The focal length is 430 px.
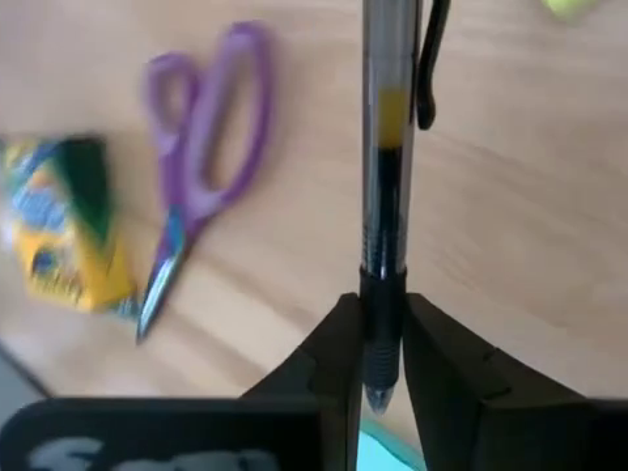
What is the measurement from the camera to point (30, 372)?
1.370ft

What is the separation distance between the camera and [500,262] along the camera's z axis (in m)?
0.140

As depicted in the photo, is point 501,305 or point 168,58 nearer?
point 501,305

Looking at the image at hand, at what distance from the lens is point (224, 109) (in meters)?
0.189

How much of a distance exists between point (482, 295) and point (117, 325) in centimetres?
24.9

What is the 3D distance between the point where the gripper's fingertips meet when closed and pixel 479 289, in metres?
0.057

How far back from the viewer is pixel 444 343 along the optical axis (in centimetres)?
7.5

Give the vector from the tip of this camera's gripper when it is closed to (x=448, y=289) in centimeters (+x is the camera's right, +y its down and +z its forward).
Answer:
(3.3, 0.1, 4.5)

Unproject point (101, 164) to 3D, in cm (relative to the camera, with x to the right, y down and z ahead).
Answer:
(-11.8, -4.0, 24.3)

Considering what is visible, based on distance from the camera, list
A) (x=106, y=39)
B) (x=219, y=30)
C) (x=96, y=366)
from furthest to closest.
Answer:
(x=96, y=366)
(x=106, y=39)
(x=219, y=30)

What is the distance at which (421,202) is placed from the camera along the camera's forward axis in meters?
0.151

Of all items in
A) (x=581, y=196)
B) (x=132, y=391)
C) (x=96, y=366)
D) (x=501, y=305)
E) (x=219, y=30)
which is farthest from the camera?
(x=96, y=366)

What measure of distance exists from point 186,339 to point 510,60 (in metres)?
0.220

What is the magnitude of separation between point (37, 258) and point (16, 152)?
67 mm

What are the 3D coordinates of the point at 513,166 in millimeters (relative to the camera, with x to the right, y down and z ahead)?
(63, -22, 130)

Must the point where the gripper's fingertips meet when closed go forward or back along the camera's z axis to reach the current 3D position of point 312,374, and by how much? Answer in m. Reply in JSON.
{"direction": "back", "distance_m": 0.044}

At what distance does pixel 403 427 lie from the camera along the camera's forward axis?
0.183 meters

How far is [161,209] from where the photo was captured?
0.772 ft

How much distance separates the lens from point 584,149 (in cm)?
11.8

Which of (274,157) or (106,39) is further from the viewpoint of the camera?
(106,39)

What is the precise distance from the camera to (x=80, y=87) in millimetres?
246

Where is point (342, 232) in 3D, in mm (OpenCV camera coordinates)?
(12, -1, 173)

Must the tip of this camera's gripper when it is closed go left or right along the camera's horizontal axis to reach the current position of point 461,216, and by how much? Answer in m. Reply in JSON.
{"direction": "right", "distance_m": 0.034}

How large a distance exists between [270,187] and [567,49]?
0.396 feet

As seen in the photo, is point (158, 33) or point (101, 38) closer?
point (158, 33)

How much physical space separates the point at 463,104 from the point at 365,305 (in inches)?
3.04

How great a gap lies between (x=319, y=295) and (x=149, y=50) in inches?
5.61
